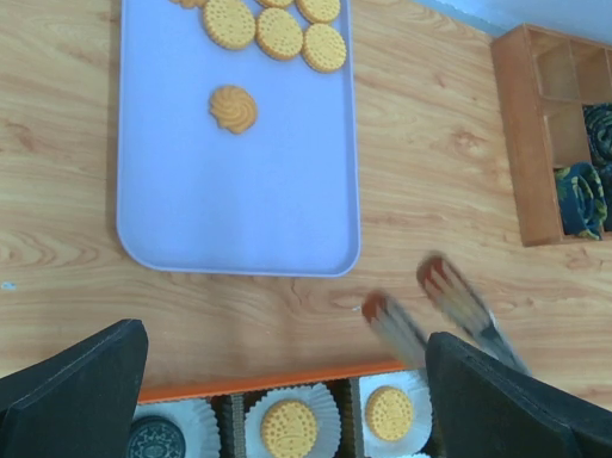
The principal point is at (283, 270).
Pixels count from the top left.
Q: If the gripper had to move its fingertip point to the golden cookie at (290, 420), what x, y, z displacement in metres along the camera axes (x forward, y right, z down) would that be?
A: 0.268, 0.006, 0.103
